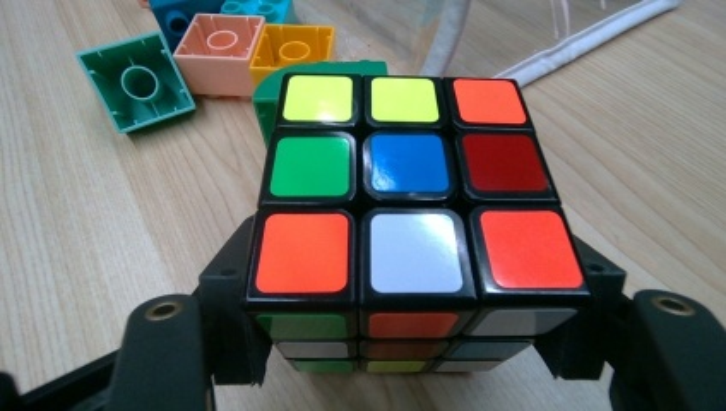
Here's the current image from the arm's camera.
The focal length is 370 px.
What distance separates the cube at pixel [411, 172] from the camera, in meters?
0.071 m
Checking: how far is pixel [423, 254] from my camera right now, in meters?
0.061 m
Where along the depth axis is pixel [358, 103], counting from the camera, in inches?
3.2 in
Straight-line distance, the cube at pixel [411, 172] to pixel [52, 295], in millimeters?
128 mm
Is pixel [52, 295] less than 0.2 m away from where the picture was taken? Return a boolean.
true
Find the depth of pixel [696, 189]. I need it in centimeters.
14.8 cm
